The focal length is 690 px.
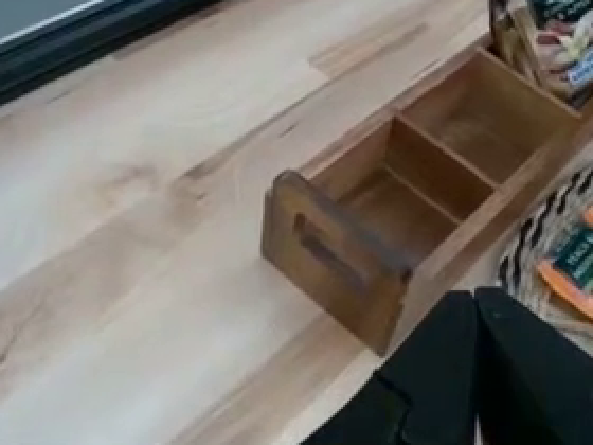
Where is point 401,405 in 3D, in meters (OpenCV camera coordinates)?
(0.011, 0.018, 0.068)

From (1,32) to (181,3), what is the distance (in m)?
1.365

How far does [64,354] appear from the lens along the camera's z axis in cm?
30.8

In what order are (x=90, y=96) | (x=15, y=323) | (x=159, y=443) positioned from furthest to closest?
(x=90, y=96), (x=15, y=323), (x=159, y=443)

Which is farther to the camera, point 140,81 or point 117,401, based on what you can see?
point 140,81

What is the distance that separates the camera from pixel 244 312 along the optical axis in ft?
1.063

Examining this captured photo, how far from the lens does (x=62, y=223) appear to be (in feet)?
1.136

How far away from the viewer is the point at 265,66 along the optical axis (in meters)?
0.421

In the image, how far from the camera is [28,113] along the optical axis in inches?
15.13

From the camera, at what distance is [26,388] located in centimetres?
29.9

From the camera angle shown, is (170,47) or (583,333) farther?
(170,47)

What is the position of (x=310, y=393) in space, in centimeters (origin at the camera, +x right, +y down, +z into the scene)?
(0.7, 7.4, 30.2)

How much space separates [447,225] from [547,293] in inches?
2.41

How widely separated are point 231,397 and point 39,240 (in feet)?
0.389

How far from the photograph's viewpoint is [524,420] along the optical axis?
0.071 meters

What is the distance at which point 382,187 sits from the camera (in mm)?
361

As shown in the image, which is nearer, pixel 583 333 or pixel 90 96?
pixel 583 333

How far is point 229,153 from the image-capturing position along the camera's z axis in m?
0.379

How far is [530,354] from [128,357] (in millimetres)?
254

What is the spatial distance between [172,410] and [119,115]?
0.556 ft

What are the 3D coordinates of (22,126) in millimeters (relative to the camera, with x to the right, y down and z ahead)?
(-138, -50, 379)

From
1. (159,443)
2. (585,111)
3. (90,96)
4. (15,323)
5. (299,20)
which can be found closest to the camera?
(159,443)

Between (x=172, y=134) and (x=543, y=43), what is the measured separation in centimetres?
20.7
